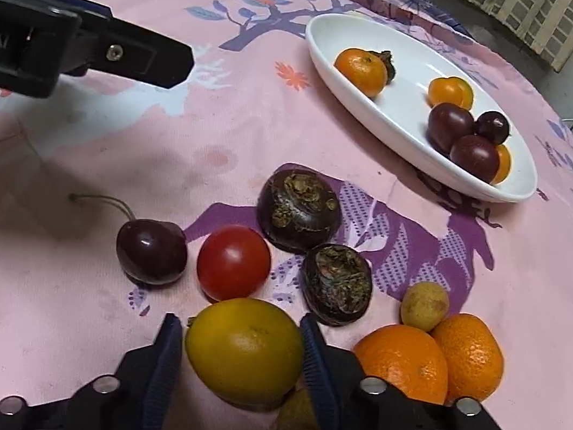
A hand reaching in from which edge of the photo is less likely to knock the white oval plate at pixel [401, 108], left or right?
left

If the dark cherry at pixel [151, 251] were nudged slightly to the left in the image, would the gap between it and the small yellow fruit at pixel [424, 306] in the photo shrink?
no

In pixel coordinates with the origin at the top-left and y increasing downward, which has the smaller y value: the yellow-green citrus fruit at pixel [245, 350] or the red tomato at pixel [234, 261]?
the red tomato

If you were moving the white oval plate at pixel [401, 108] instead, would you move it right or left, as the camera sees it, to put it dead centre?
left

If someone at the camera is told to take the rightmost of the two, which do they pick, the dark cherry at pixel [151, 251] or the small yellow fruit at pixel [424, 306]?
the small yellow fruit

